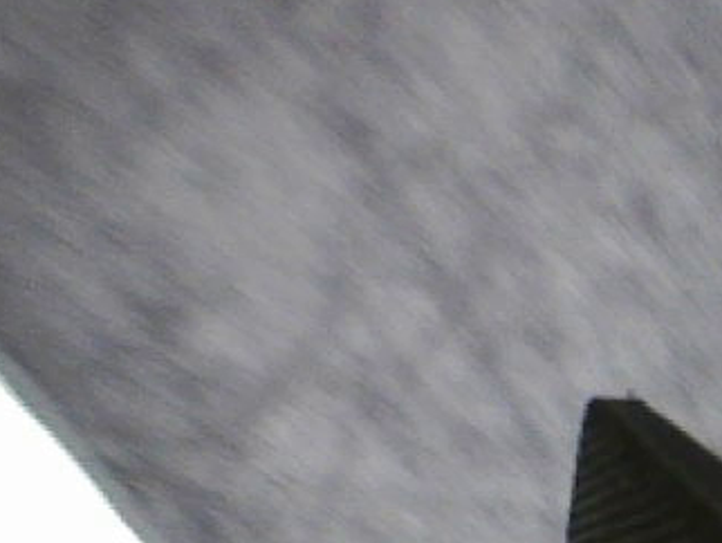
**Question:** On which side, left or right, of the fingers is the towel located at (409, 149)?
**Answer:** right

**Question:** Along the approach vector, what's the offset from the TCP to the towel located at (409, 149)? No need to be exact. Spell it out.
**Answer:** one hundred forty-eight millimetres

